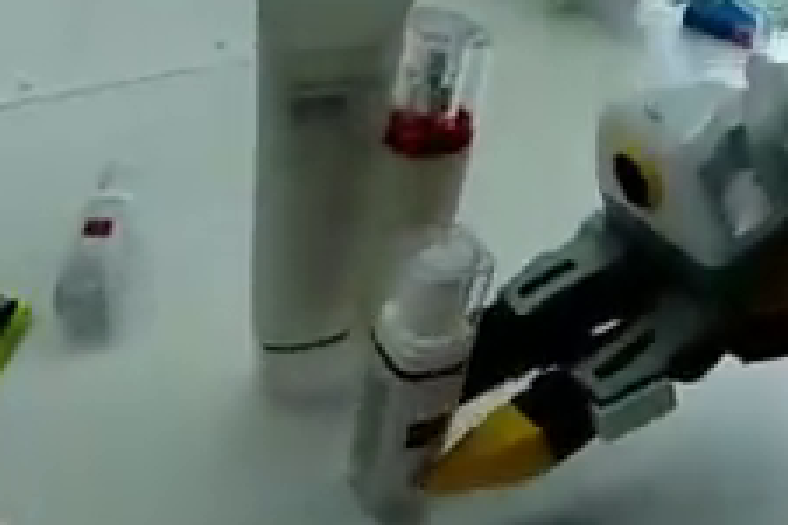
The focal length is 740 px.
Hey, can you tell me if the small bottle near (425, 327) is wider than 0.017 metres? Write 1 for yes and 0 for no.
1

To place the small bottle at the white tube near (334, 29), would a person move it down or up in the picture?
up

